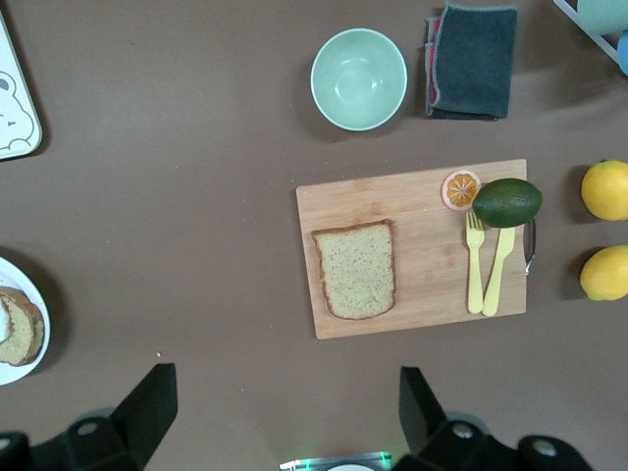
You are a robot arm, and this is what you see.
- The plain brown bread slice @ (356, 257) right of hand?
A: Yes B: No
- A
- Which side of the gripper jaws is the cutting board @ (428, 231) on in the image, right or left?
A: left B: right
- B
